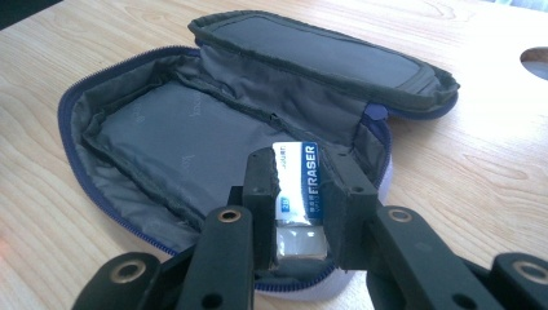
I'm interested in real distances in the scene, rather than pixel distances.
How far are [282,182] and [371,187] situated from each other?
0.030m

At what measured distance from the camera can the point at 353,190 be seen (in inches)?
2.94

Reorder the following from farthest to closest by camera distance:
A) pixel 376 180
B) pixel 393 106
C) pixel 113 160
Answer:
pixel 113 160
pixel 393 106
pixel 376 180

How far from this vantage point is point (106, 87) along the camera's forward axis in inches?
8.38

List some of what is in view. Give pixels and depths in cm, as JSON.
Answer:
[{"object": "white eraser", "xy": [299, 175], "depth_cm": 9.5}]

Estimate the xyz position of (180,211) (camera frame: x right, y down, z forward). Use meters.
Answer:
(-0.056, 0.034, 0.167)

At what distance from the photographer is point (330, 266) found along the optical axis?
0.382ft

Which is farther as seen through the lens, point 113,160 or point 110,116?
point 110,116

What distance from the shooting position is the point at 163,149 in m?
0.204

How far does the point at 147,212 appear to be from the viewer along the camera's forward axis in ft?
0.515

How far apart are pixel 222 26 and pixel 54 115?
172 mm

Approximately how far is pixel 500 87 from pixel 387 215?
23.1cm

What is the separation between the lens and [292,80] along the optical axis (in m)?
0.203

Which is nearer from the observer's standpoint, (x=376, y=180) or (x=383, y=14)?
(x=376, y=180)

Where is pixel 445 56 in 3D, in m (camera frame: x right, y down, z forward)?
(0.156, -0.089, 0.253)

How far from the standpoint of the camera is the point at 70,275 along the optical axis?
166mm

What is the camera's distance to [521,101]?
0.215 metres

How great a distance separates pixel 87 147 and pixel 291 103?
14.6 centimetres
